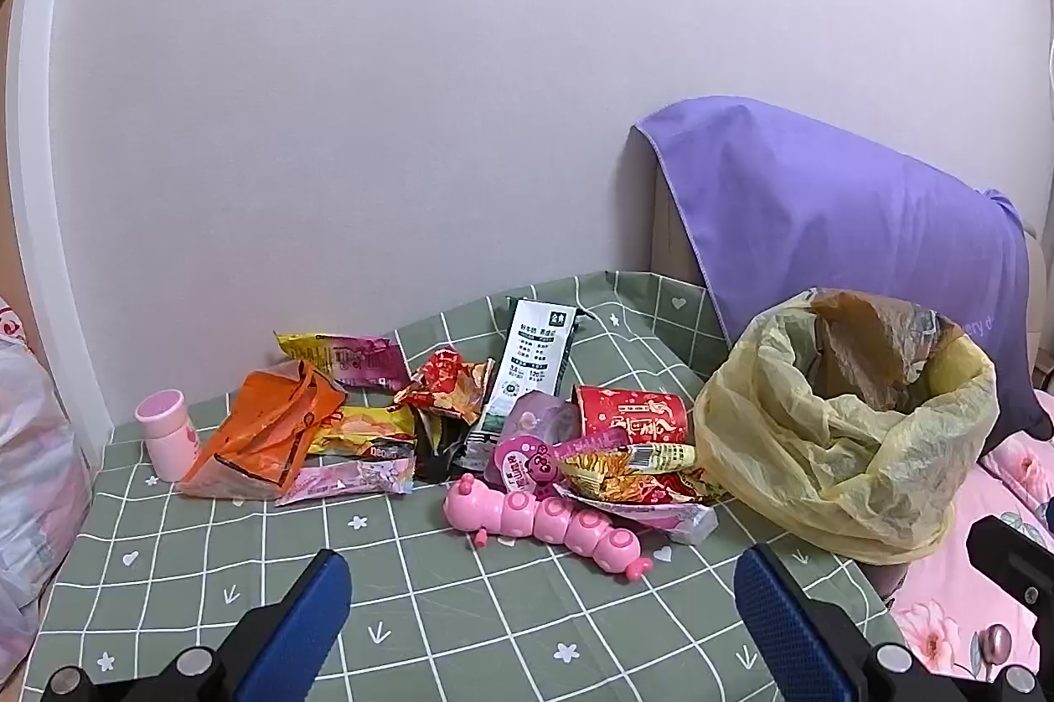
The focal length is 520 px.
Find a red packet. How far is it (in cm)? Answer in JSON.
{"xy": [633, 417], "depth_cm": 38.4}
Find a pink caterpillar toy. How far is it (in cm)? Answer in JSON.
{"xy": [546, 526], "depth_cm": 33.9}
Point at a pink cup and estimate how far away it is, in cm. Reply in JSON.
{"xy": [164, 428], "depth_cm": 35.1}
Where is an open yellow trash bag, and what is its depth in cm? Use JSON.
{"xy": [847, 428], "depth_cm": 30.2}
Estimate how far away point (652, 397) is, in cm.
39.8
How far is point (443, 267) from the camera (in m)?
0.487
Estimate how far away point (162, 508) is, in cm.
34.3
